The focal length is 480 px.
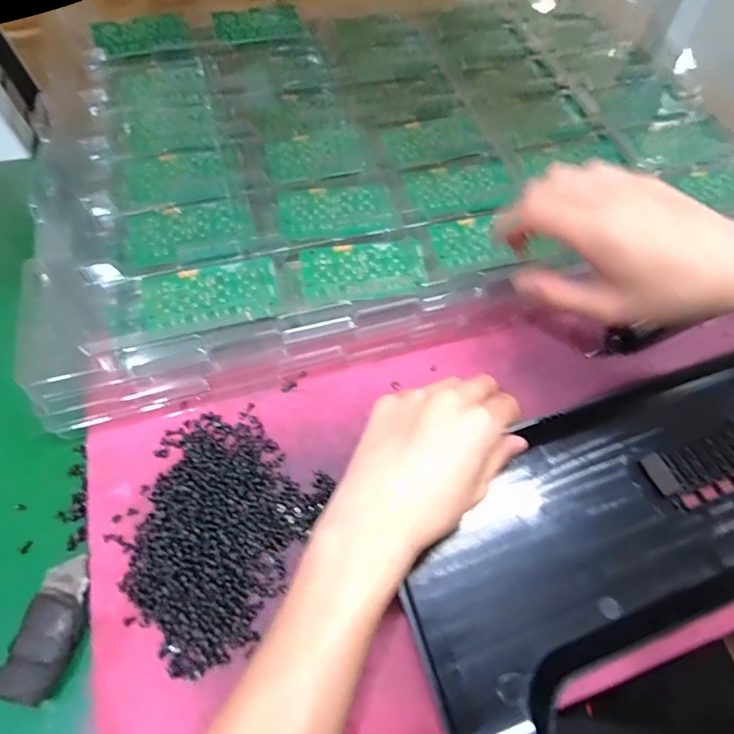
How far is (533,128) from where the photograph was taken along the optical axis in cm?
45.7

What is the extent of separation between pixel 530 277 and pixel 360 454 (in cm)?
15.2

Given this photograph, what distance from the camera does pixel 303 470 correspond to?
0.34 m

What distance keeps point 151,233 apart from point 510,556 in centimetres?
35.8

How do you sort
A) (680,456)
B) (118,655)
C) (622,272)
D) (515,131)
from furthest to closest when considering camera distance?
(515,131), (680,456), (118,655), (622,272)

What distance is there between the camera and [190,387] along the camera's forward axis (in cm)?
34.4

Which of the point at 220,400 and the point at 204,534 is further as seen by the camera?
the point at 220,400

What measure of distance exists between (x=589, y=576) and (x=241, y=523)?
22.5cm

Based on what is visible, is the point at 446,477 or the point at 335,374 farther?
the point at 335,374

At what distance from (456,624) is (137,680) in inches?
7.19

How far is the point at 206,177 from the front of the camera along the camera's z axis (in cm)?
41.6

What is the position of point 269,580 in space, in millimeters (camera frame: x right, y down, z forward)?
(-59, 131, 305)

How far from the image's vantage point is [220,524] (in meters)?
0.32

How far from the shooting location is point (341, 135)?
44.8 centimetres

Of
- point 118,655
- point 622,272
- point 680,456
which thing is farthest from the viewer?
point 680,456

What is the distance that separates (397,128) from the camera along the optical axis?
1.500 feet

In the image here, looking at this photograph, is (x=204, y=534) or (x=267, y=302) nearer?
(x=204, y=534)

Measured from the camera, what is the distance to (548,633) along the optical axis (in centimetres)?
28.8

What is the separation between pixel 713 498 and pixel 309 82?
1.693 feet

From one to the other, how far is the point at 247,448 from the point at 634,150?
1.460ft

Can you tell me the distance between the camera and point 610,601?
0.29 m

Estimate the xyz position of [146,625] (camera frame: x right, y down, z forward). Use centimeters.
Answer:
(-12.8, 15.1, 29.5)

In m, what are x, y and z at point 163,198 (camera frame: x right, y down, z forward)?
(-0.168, -0.141, 0.406)
